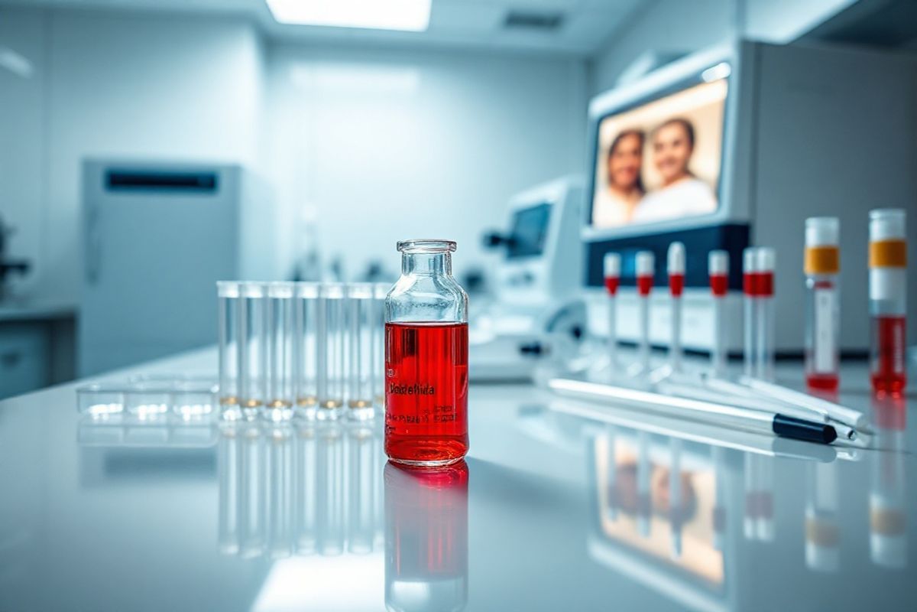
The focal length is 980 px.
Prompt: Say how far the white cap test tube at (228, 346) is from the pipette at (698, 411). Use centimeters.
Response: 21.8 cm

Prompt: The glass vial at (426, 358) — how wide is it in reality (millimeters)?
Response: 31 mm

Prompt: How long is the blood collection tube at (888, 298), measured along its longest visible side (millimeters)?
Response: 101 mm

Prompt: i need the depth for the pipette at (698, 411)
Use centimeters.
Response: 44.1 cm

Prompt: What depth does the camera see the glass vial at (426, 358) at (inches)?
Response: 14.7 in

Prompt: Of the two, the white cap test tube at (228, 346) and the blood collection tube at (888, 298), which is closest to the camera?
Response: the white cap test tube

